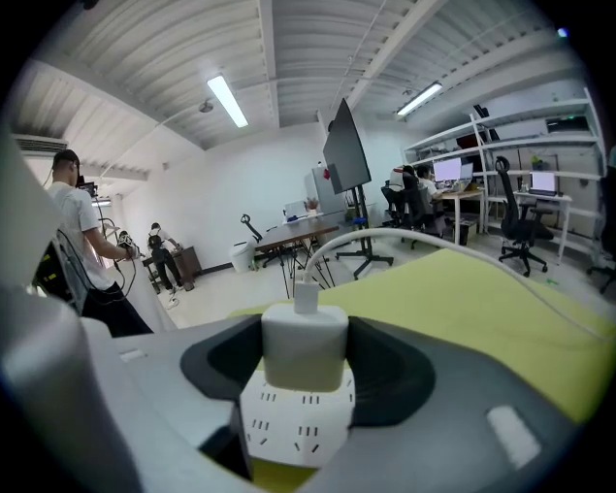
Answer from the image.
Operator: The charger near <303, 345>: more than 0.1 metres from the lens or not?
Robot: No.
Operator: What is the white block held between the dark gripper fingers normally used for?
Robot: Charging electronic devices
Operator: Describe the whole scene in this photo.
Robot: A gripper holds a white charger with a cable attached, above a white power strip on a yellow-green surface. Behind it is a bright white room with desks, office chairs, shelves and a large screen on a stand. Several people are in the room, some standing on the left and others near the desks on the right.
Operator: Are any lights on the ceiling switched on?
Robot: Yes, there are lit lights on the ceiling.
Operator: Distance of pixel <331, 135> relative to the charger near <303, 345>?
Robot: ~1.85 metres.
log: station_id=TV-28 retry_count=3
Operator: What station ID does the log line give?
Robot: The station ID is TV-28.
